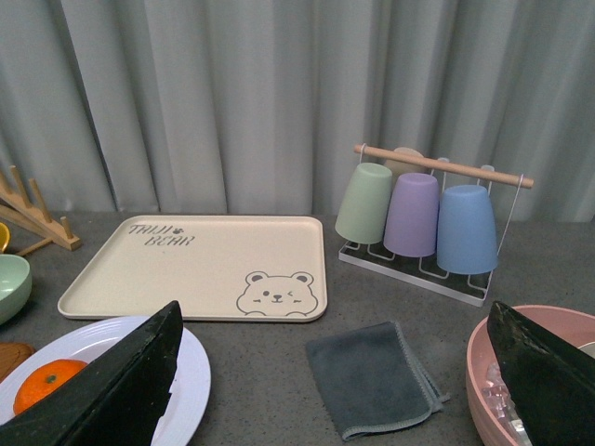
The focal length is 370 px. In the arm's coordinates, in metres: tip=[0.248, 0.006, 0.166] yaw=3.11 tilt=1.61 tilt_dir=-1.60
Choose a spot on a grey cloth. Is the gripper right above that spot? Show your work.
Grey cloth: at (375, 386)
Spot straight below the gripper: below the picture
Offset right in the picture ~ 0.070 m
Offset up in the picture ~ 0.201 m
Picture right, in the arm's axes = (cos(yaw), sin(yaw)) = (cos(3.11), sin(3.11)) = (-1.000, 0.032)
Picture up, in the arm's axes = (-sin(yaw), cos(yaw)) = (-0.032, -1.000)
Move = offset right * picture right + offset up * picture up = 0.070 * (-1.000, 0.032) + 0.201 * (-0.032, -1.000) = (-0.076, -0.199) m
Goal = tip + move = (0.248, 0.006) + (-0.076, -0.199) = (0.172, -0.193) m
Distance to move = sqrt((-0.076)**2 + (-0.199)**2) = 0.213 m
Lined up (within 0.02 m)? 0.213 >= 0.02, so no
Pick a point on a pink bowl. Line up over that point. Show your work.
Pink bowl: at (573, 325)
Spot straight below the gripper: below the picture
Offset right in the picture ~ 0.274 m
Offset up in the picture ~ 0.216 m
Picture right, in the arm's axes = (cos(yaw), sin(yaw)) = (cos(3.11), sin(3.11)) = (-1.000, 0.032)
Picture up, in the arm's axes = (-sin(yaw), cos(yaw)) = (-0.032, -1.000)
Move = offset right * picture right + offset up * picture up = 0.274 * (-1.000, 0.032) + 0.216 * (-0.032, -1.000) = (-0.281, -0.207) m
Goal = tip + move = (0.248, 0.006) + (-0.281, -0.207) = (-0.033, -0.201) m
Distance to move = sqrt((-0.281)**2 + (-0.207)**2) = 0.349 m
Already lined up (within 0.02 m)? 0.349 >= 0.02, so no
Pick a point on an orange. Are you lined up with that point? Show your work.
Orange: at (54, 373)
Spot straight below the gripper: below the picture
Offset right in the picture ~ -0.253 m
Offset up in the picture ~ 0.171 m
Picture right, in the arm's axes = (cos(yaw), sin(yaw)) = (cos(3.11), sin(3.11)) = (-1.000, 0.032)
Picture up, in the arm's axes = (-sin(yaw), cos(yaw)) = (-0.032, -1.000)
Move = offset right * picture right + offset up * picture up = -0.253 * (-1.000, 0.032) + 0.171 * (-0.032, -1.000) = (0.248, -0.179) m
Goal = tip + move = (0.248, 0.006) + (0.248, -0.179) = (0.496, -0.173) m
Distance to move = sqrt(0.248**2 + (-0.179)**2) = 0.306 m
Lined up (within 0.02 m)? 0.306 >= 0.02, so no
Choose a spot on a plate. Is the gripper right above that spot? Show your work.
Plate: at (84, 344)
Spot straight below the gripper: below the picture
Offset right in the picture ~ -0.270 m
Offset up in the picture ~ 0.242 m
Picture right, in the arm's axes = (cos(yaw), sin(yaw)) = (cos(3.11), sin(3.11)) = (-1.000, 0.032)
Picture up, in the arm's axes = (-sin(yaw), cos(yaw)) = (-0.032, -1.000)
Move = offset right * picture right + offset up * picture up = -0.270 * (-1.000, 0.032) + 0.242 * (-0.032, -1.000) = (0.262, -0.251) m
Goal = tip + move = (0.248, 0.006) + (0.262, -0.251) = (0.510, -0.245) m
Distance to move = sqrt(0.262**2 + (-0.251)**2) = 0.363 m
Lined up (within 0.02 m)? 0.363 >= 0.02, so no
